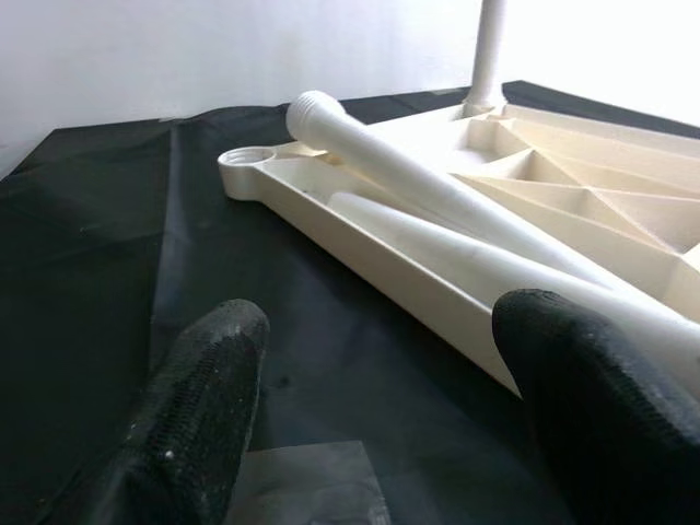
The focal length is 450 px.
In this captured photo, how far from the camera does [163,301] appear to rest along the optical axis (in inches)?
11.22

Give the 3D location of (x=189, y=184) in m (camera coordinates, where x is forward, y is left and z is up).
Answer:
(0.433, 0.158, 0.076)

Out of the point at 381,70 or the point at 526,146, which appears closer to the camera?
the point at 526,146

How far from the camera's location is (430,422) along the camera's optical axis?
196 millimetres

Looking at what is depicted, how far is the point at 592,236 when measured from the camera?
0.795 ft

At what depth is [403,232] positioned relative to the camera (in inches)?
9.98

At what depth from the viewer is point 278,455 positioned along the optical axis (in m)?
0.182

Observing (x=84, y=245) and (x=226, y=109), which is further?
(x=226, y=109)

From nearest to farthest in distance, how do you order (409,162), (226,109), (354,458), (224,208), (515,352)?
(515,352) < (354,458) < (409,162) < (224,208) < (226,109)

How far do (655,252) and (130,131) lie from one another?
0.590 meters

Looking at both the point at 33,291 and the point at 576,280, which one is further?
the point at 33,291

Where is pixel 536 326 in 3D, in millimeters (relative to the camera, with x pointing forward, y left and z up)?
(82, -34, -12)

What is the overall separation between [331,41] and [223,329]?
28.78 inches

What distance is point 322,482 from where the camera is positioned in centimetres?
17.1

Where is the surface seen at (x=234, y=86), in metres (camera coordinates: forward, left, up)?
(0.667, 0.176, 0.263)

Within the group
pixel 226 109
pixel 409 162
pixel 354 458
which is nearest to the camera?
pixel 354 458

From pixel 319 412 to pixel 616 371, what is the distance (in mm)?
158

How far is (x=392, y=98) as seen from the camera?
0.758 meters

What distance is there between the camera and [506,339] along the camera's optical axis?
9.3cm

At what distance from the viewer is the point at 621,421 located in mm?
61

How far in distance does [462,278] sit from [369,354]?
0.063m

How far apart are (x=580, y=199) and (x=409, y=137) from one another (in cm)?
18.4

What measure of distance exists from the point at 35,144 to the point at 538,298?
28.12 inches
